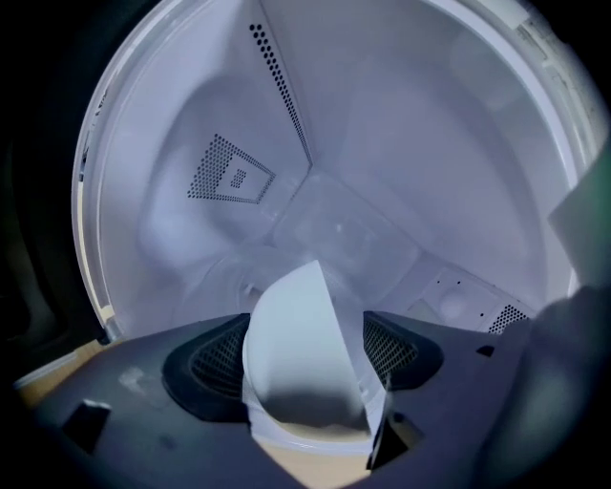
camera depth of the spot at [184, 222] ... 4.0 inches.
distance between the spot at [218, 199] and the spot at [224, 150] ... 1.9 inches.
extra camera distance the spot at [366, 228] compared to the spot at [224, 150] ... 6.6 inches.
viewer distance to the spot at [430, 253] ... 8.6 inches.
